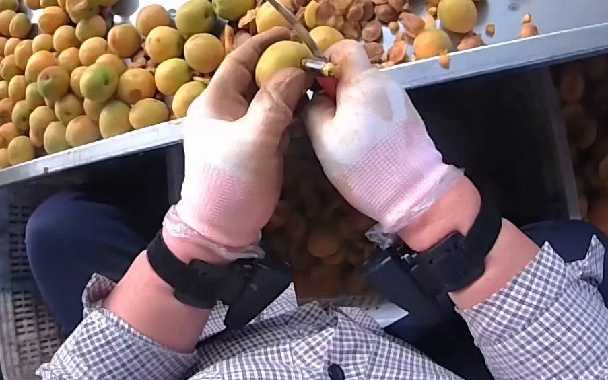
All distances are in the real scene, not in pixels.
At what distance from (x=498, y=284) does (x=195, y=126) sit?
225 millimetres

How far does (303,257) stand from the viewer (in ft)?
2.290

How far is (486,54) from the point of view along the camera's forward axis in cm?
33.6

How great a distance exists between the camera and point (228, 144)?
10.01 inches

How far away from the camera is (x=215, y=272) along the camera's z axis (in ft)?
0.930

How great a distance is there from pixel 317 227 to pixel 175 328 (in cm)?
41.5

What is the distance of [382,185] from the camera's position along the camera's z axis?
25.7 centimetres

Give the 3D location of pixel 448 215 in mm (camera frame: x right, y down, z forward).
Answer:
(91, 18, 249)

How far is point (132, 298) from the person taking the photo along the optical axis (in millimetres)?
273

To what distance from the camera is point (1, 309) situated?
736 millimetres

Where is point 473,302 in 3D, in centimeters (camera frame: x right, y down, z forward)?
(11.4, 7.8, 25.7)

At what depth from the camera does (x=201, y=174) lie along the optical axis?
26.2 centimetres

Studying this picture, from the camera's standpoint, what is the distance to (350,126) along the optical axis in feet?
0.822

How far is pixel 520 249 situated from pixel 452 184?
0.229ft

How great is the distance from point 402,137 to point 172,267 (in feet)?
0.578

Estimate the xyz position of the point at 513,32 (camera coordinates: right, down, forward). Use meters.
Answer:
(0.222, -0.156, 0.370)
